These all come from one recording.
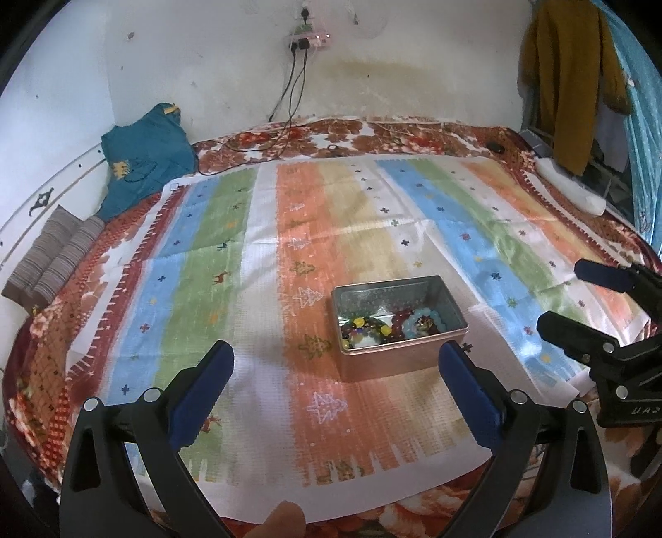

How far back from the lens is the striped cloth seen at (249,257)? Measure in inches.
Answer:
17.1 inches.
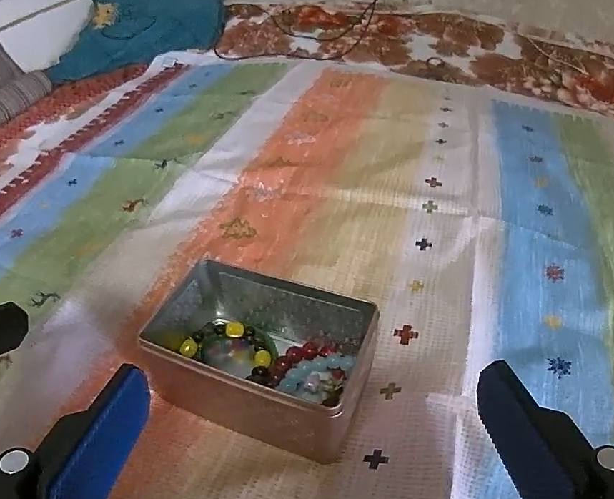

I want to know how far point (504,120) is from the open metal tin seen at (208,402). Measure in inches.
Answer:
24.9 inches.
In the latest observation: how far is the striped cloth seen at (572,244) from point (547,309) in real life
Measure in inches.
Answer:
4.3 inches.
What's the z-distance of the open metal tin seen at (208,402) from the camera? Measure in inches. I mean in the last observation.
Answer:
10.8 inches.
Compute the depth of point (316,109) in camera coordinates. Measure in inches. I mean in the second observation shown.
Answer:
26.4 inches.
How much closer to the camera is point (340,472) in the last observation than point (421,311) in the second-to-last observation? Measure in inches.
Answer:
2.8 inches.
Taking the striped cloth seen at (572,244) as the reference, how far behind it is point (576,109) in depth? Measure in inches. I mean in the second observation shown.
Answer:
11.2 inches.
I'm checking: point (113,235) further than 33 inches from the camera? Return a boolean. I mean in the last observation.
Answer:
False
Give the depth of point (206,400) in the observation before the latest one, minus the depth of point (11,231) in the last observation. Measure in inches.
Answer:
-15.1 inches.
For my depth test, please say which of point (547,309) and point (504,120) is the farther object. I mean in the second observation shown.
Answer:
Point (504,120).
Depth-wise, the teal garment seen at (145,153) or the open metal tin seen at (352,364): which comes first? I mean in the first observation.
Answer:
The open metal tin.
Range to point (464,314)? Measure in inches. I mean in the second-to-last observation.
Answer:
12.7 inches.
